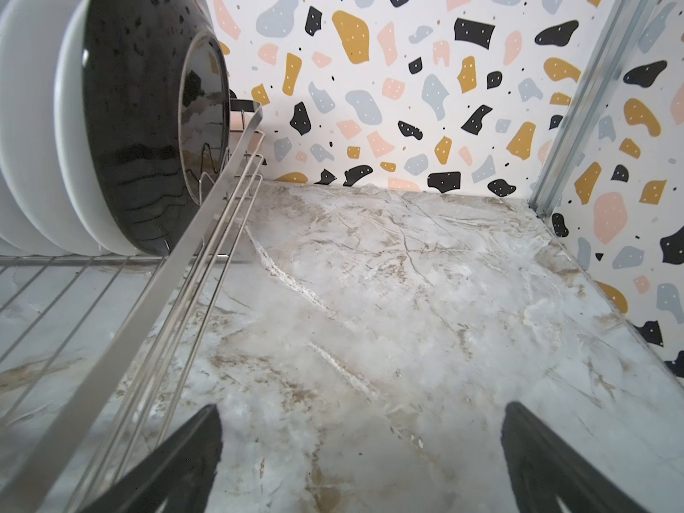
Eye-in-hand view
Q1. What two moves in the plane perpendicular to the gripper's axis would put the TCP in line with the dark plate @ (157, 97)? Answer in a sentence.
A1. To line the gripper up with the dark plate @ (157, 97) in its own frame, it should move 13.0 cm to the left and 8.9 cm up.

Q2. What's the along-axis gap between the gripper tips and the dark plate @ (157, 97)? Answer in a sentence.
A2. The remaining forward travel before the fingers are even with the dark plate @ (157, 97) is 14.7 cm.

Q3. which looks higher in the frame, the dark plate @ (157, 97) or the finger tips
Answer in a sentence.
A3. The dark plate @ (157, 97) is higher in the frame.

